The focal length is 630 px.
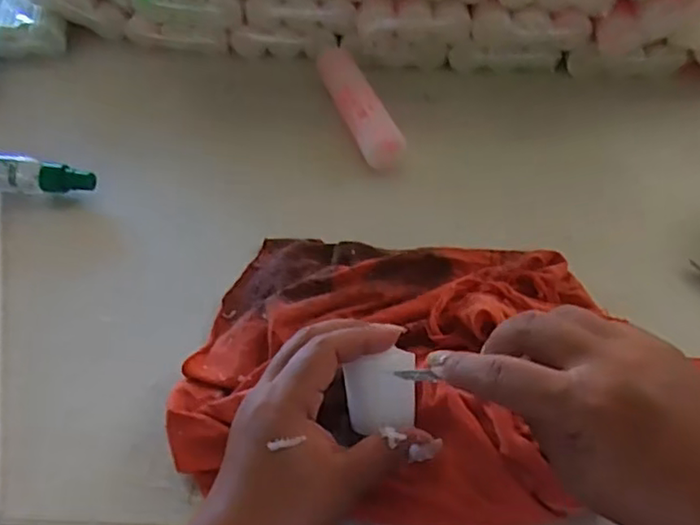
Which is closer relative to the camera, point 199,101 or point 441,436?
point 441,436

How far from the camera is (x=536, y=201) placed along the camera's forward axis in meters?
0.49

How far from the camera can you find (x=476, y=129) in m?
0.56

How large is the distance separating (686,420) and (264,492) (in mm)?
174

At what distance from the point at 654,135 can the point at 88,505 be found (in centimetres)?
51.1

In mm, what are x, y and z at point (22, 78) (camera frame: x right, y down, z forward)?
(-314, -177, 606)

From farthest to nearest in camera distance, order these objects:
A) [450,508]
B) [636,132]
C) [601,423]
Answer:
1. [636,132]
2. [450,508]
3. [601,423]

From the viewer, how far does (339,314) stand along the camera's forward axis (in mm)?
395

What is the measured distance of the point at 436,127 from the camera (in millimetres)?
557

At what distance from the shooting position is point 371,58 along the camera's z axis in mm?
606

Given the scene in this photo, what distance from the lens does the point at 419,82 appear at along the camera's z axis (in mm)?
597

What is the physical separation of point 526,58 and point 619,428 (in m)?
0.43

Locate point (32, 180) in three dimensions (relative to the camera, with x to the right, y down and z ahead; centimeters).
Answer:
(-24.6, -6.3, 49.0)

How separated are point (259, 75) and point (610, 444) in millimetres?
493

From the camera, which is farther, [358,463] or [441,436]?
[441,436]

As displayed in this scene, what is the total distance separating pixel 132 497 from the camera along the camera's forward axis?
338 millimetres

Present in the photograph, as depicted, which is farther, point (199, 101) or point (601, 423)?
point (199, 101)

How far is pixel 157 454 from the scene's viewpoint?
0.35 m

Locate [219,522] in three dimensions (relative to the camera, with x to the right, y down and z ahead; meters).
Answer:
(-0.057, 0.114, 0.278)

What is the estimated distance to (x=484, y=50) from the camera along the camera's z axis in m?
0.58

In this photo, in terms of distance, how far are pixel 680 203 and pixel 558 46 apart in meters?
0.19

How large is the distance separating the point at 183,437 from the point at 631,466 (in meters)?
0.22

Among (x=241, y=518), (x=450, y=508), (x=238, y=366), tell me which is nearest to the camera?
(x=241, y=518)
